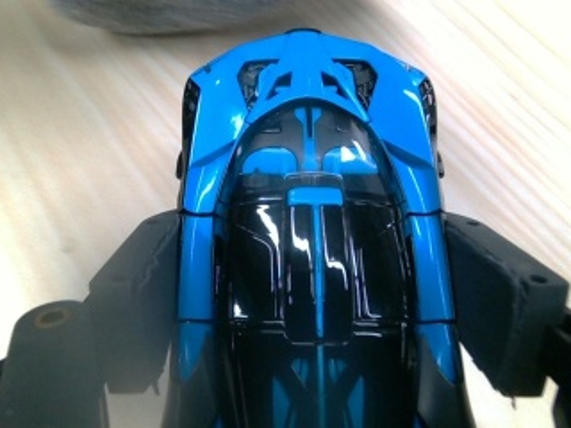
d(point (x=232, y=106), the blue toy car at (x=309, y=204))	3 centimetres
depth margin point (x=425, y=57) over the blue toy car at (x=309, y=204)	10 centimetres
real distance point (x=414, y=182) to point (x=464, y=186)	9 centimetres
point (x=464, y=186) observed depth	16 centimetres
front-most of point (x=232, y=106), point (x=107, y=300)	Point (x=107, y=300)
dist point (x=425, y=57) to point (x=74, y=188)	16 centimetres
